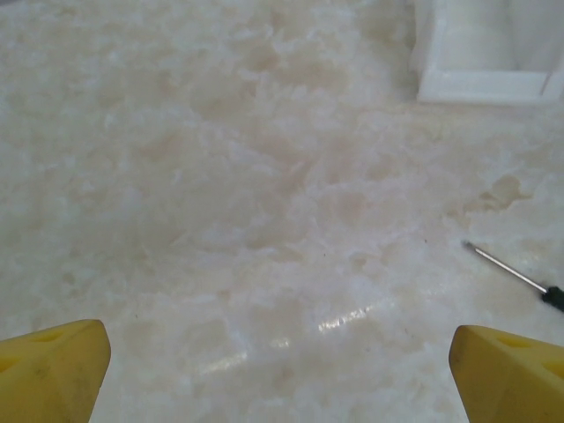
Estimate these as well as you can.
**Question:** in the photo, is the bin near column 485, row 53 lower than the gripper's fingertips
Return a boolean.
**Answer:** false

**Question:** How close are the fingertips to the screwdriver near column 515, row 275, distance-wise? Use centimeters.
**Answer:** 28.6

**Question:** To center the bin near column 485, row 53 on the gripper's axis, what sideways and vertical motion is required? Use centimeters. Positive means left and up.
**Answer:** [-21.7, 6.6]

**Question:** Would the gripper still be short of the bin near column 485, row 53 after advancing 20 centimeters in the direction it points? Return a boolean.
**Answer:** true

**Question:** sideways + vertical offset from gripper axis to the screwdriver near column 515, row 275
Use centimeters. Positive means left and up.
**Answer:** [-20.3, -10.4]

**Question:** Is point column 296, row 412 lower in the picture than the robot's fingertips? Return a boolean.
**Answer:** true

